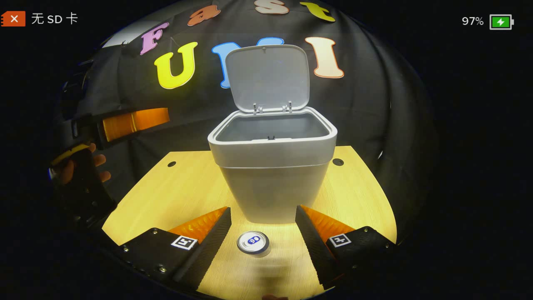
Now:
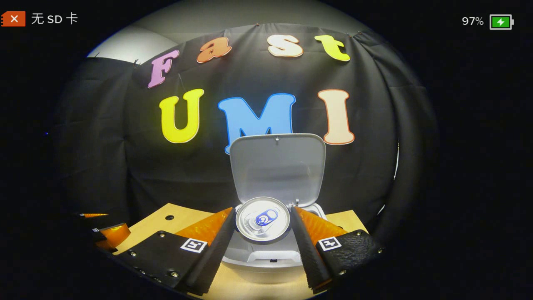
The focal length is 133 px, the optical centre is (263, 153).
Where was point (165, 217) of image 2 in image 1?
[168, 165]
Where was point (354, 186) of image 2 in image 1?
[349, 121]
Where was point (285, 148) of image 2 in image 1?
[273, 56]
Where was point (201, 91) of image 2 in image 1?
[195, 43]
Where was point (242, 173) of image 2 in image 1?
[238, 82]
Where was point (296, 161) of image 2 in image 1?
[284, 68]
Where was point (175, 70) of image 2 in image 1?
[167, 35]
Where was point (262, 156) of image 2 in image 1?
[254, 65]
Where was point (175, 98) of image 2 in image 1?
[170, 54]
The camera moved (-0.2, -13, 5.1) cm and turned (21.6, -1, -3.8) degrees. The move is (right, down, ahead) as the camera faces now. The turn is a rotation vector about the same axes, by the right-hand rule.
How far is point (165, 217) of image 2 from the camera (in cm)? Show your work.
Match in image 1: (168, 165)
Lens distortion: too large to triangulate
Depth ≈ 47.0 cm
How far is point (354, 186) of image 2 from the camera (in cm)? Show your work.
Match in image 1: (349, 121)
Lens distortion: too large to triangulate
Depth ≈ 54.9 cm
